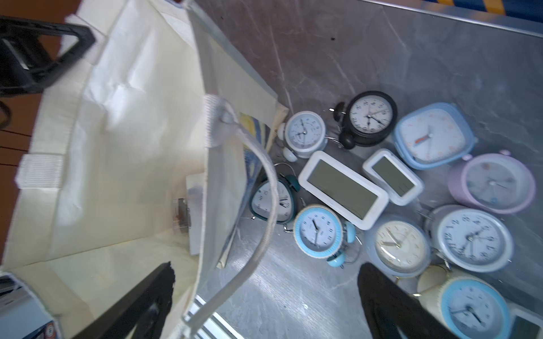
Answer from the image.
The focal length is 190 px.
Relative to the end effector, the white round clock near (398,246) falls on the right.
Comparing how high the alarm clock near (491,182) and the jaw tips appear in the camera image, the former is higher.
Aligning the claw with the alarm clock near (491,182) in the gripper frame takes 339 millimetres right and 63 millimetres down.
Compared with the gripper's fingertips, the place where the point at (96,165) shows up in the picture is higher.
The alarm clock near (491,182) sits 392 millimetres from the gripper's fingertips.
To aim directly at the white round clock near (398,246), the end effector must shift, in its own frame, down.
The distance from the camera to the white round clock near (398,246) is 291 millimetres.
